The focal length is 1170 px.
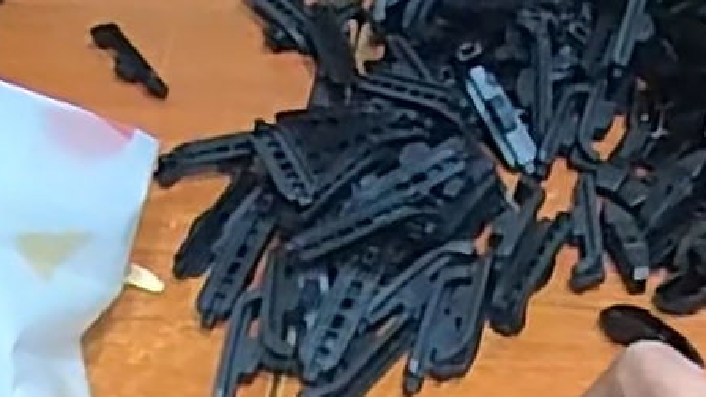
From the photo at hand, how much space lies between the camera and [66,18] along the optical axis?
2.415 feet

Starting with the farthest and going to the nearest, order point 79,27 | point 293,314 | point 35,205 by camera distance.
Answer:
point 79,27, point 293,314, point 35,205

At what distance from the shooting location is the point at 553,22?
0.620 meters

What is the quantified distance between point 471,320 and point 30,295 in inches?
7.62

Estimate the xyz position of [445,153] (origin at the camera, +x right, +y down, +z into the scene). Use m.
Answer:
(0.046, -0.022, 0.582)

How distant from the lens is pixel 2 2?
2.464 feet

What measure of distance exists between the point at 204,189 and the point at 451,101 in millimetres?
137

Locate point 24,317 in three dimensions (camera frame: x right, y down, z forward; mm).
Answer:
(-124, 45, 452)

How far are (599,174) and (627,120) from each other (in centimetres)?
5.6

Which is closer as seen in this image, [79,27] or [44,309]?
[44,309]

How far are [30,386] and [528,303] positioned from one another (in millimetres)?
226

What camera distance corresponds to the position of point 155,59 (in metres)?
0.703

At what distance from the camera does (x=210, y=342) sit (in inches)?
21.15

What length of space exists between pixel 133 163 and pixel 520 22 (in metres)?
0.232

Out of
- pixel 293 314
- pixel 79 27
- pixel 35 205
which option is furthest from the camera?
pixel 79 27

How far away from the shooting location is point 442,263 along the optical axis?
21.68 inches

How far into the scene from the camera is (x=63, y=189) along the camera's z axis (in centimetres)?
46.6

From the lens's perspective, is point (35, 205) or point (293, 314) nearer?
point (35, 205)

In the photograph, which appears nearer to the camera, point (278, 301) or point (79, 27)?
point (278, 301)

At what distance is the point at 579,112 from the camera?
630mm

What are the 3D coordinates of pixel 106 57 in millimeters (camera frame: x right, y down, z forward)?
(-144, -83, 698)

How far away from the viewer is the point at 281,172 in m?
0.584

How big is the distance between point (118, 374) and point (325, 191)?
0.130 metres
